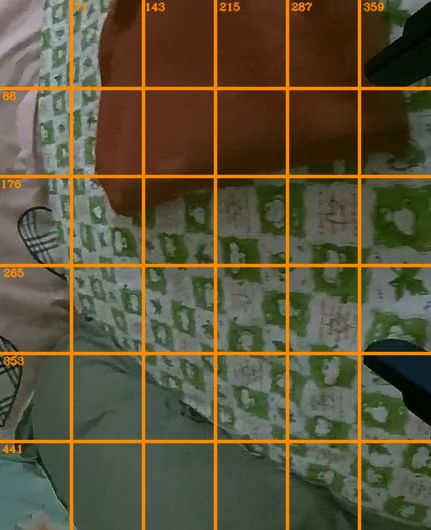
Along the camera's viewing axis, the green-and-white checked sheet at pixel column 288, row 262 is 260 millimetres out.
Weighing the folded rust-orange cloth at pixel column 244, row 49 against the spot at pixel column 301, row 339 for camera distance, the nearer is the folded rust-orange cloth at pixel column 244, row 49.
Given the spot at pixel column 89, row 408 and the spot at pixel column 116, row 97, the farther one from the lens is the spot at pixel column 89, row 408.
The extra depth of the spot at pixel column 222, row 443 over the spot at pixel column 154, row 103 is 123 millimetres.
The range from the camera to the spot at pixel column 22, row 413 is 562 millimetres.
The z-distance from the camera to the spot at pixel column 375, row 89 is 142 millimetres.
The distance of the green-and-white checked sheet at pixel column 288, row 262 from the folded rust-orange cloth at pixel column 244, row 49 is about 157 millimetres.
